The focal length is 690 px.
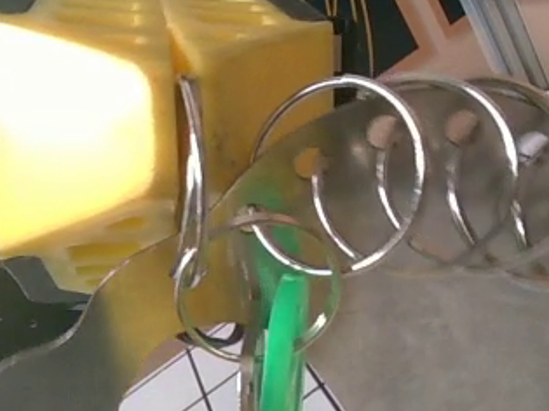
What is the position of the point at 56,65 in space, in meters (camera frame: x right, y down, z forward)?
(-0.027, -0.017, 0.086)

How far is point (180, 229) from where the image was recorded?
0.09 m

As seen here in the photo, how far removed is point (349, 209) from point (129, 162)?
27mm

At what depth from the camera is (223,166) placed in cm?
8.2

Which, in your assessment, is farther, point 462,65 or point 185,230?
point 462,65

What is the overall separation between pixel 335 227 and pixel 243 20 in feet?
0.13

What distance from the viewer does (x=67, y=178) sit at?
0.09m

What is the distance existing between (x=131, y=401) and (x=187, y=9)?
68.4 cm

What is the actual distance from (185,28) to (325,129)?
0.077 ft

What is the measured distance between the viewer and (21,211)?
0.305ft

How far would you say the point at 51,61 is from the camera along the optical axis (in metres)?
0.09

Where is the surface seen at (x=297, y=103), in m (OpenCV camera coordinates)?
(0.003, -0.013, 0.092)

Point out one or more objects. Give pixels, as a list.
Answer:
- keys [276, 343]
- keyring [286, 380]

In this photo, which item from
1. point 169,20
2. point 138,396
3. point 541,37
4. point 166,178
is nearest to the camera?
point 166,178

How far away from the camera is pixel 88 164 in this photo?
84 millimetres

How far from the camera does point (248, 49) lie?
0.09m

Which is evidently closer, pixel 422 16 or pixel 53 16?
pixel 53 16

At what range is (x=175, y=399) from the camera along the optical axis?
688mm
